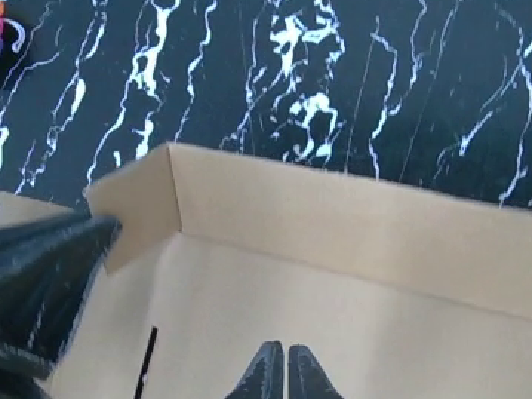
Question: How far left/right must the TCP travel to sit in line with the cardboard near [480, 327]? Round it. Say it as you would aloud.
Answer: right eight centimetres

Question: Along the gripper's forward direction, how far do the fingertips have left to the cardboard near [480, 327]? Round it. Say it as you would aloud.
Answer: six centimetres

